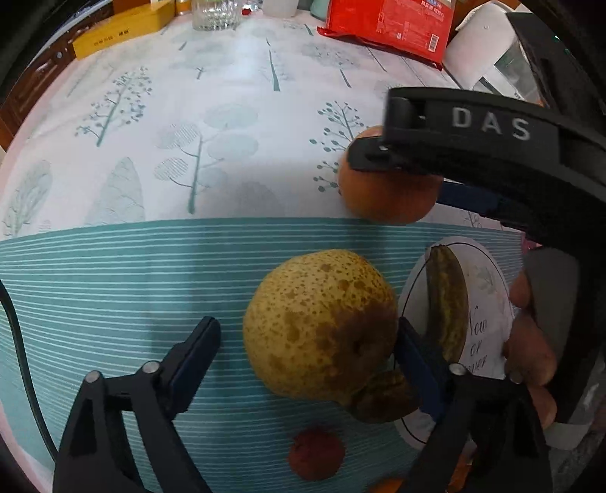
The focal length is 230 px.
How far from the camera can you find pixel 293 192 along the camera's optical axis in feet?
0.486

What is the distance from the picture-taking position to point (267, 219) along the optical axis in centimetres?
13.9

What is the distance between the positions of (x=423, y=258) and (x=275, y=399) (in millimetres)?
143

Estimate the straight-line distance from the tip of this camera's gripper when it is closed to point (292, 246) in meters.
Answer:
0.042

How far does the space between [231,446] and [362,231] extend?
0.534 ft

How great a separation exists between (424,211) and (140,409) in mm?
166

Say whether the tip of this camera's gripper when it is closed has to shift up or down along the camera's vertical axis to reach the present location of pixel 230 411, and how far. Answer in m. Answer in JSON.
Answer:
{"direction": "down", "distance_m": 0.052}

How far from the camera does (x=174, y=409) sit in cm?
5.7

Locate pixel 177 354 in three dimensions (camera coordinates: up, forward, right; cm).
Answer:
(-3.9, 7.8, -5.0)

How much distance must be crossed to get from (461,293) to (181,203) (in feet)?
0.637

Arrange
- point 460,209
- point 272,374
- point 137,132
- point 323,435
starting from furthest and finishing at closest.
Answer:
point 460,209
point 137,132
point 323,435
point 272,374

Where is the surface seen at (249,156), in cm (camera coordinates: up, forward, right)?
(6.9, 14.7, -3.6)

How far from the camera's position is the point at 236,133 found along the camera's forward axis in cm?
15.0

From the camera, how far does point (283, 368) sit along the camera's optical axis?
7.4 centimetres

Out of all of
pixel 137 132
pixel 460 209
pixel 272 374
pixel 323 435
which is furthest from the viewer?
pixel 460 209

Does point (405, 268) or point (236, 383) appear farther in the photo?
point (405, 268)

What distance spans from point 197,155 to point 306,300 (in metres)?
0.128

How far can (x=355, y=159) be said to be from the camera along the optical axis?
116 millimetres

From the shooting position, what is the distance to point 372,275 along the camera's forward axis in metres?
0.090

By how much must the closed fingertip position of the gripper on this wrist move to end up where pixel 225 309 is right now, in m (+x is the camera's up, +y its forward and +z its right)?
(0.006, -0.010, -0.041)

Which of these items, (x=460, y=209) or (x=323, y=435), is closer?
(x=323, y=435)

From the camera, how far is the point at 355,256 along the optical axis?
0.098 metres

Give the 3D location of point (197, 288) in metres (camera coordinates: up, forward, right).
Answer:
(-0.017, 0.119, -0.058)

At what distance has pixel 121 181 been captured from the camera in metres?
0.120

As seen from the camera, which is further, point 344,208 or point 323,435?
point 344,208

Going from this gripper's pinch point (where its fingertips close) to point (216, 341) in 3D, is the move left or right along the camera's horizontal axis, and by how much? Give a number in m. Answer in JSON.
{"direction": "left", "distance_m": 0.043}
